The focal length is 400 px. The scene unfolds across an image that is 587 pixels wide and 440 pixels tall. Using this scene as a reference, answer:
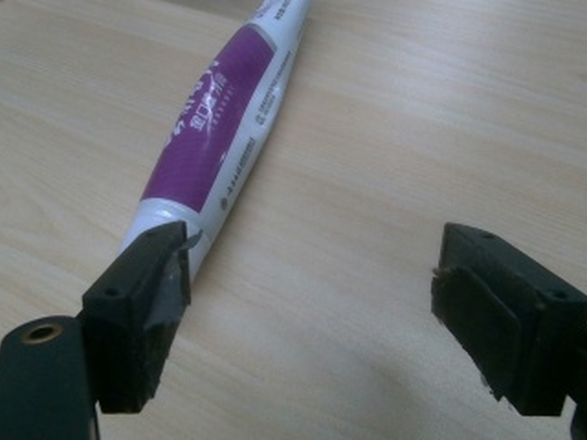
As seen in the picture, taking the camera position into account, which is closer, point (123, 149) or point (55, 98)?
point (123, 149)

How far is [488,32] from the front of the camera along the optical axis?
228mm

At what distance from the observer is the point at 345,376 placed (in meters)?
0.13

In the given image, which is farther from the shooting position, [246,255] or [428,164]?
[428,164]

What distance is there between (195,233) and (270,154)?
6.5cm

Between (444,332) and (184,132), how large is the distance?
0.12 metres

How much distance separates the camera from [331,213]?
0.17m

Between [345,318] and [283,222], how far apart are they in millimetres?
46

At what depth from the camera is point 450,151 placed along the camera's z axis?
0.597 feet

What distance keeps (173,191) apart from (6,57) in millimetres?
193

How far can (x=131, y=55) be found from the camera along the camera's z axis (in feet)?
0.76

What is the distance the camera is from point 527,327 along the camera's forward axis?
69 mm

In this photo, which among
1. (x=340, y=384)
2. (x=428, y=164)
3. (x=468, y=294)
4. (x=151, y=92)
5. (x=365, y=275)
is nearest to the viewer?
(x=468, y=294)

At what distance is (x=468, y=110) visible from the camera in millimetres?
195

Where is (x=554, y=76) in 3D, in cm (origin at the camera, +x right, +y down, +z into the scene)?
(13.1, -7.2, 20.5)

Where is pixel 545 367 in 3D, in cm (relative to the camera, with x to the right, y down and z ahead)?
(4.3, 2.5, 6.9)

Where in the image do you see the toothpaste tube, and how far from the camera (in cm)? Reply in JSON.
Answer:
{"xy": [219, 134], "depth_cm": 15.5}

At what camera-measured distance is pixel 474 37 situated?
0.742 feet
